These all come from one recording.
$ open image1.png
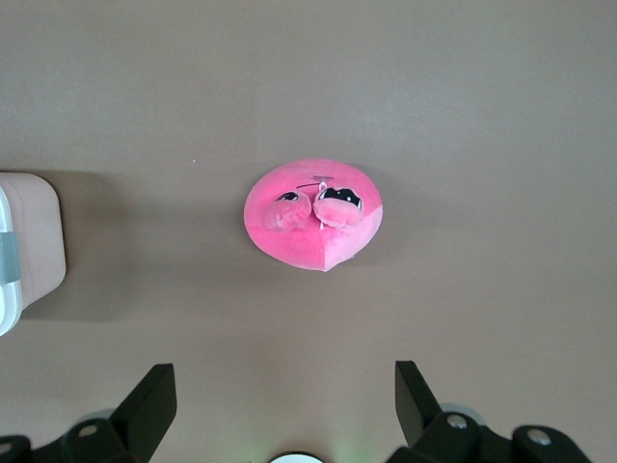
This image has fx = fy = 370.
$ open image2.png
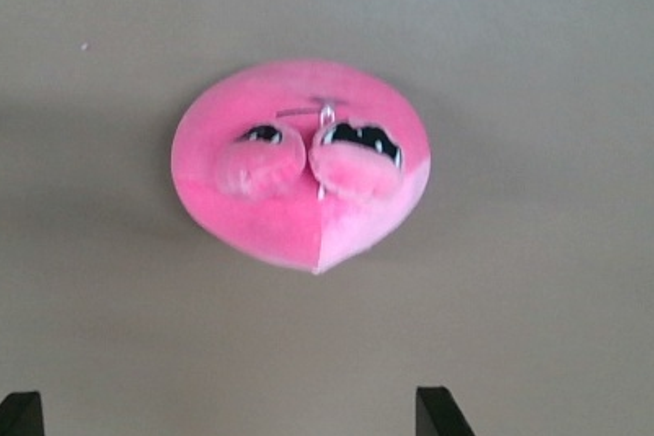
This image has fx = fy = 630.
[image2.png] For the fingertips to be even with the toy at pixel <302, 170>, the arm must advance eight inches.
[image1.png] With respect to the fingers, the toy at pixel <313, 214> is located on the right.
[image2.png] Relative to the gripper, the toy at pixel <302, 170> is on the right.
